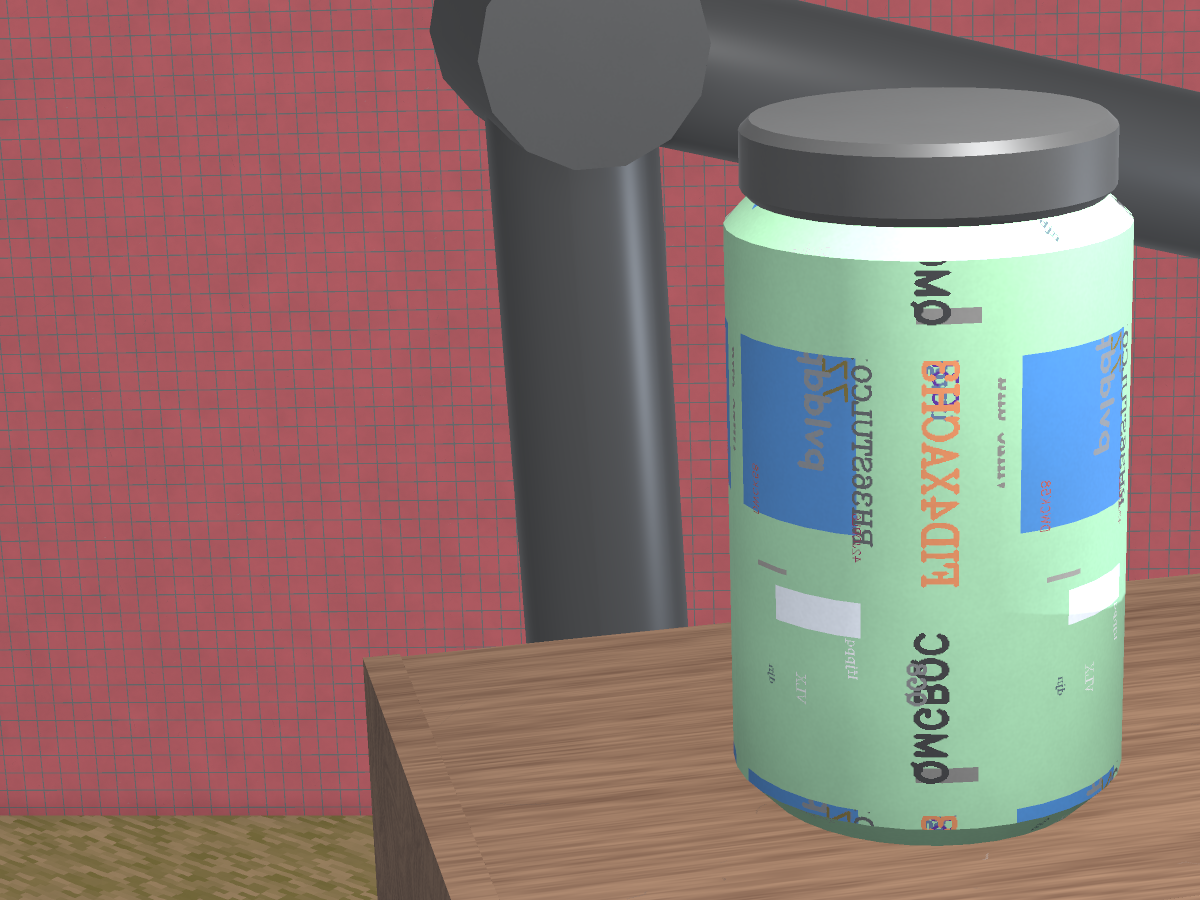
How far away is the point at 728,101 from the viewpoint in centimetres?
73.3

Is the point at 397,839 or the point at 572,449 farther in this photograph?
the point at 572,449

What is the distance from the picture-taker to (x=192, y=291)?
3.929 m

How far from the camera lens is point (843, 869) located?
49.7 cm

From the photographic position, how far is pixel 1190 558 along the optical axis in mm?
3936

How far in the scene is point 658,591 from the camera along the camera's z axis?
0.769 meters

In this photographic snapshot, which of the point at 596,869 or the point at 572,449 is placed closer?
the point at 596,869

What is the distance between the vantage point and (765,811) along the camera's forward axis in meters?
0.523

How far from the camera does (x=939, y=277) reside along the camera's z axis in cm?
46.8

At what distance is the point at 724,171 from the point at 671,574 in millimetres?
3087

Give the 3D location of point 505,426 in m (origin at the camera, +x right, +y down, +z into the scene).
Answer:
(-0.141, -0.035, 3.954)

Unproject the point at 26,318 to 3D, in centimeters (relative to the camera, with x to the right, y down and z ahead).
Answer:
(-85.7, -19.7, 395.9)

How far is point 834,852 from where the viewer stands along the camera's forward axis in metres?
0.504

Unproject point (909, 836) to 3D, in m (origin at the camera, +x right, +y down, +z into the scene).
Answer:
(0.059, 0.073, 0.502)

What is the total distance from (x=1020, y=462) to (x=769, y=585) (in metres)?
0.055

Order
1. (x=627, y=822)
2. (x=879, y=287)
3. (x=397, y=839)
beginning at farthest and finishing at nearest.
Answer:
(x=397, y=839) → (x=627, y=822) → (x=879, y=287)

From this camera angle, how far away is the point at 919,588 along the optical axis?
485mm

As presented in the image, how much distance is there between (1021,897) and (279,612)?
3628 millimetres

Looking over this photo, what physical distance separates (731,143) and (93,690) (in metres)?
3.507

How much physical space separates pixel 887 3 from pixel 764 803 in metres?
3.310

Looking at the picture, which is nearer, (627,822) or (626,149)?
(627,822)

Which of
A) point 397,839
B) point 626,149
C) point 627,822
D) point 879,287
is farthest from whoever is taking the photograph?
point 626,149
